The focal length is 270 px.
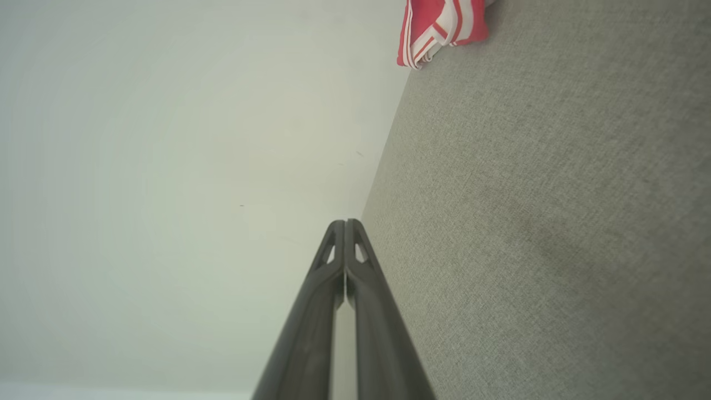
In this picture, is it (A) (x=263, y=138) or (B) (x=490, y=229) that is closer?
(B) (x=490, y=229)

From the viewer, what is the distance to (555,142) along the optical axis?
15.1cm

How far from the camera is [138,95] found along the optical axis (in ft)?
1.500

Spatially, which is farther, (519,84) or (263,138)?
(263,138)

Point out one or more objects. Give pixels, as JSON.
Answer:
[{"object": "garment", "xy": [438, 28]}, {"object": "wall", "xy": [166, 166]}]

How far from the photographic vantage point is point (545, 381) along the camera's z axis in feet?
0.435

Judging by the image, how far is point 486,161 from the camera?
199 millimetres

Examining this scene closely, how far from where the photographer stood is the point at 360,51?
48.5cm

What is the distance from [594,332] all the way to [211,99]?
22.89 inches

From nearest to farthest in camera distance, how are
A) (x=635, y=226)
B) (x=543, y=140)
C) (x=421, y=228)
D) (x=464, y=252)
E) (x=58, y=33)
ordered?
1. (x=635, y=226)
2. (x=543, y=140)
3. (x=464, y=252)
4. (x=421, y=228)
5. (x=58, y=33)

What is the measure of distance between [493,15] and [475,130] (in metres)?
0.103

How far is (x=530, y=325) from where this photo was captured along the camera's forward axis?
146 mm

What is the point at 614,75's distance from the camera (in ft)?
0.416

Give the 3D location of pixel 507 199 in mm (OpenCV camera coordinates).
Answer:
(98, -14, 174)

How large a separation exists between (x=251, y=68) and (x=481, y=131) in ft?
1.406

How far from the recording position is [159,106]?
471 millimetres

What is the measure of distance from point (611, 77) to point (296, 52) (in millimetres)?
467

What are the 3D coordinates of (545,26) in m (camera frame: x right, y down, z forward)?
(0.123, -0.126, 0.172)
